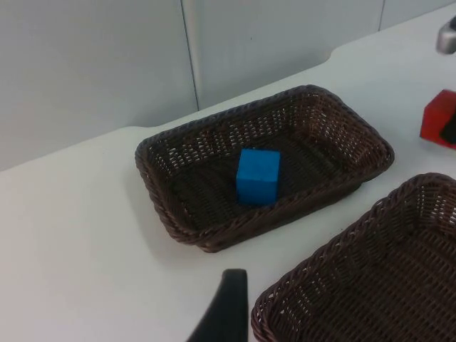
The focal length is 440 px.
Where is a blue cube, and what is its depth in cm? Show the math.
Pixel: (256, 176)
Opposite edges: (236, 175), (277, 178)
Apparent size = √((277 − 236)² + (178 − 175)²) = 41 px
Physical size ≈ 4.9 cm
Depth = focal length × physical size / apparent size = 440 × 4.9 / 41 = 52.6 cm
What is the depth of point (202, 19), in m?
0.659
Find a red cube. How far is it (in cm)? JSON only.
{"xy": [436, 117], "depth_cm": 52.8}
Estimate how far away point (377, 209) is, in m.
0.479
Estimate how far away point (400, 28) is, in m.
0.872
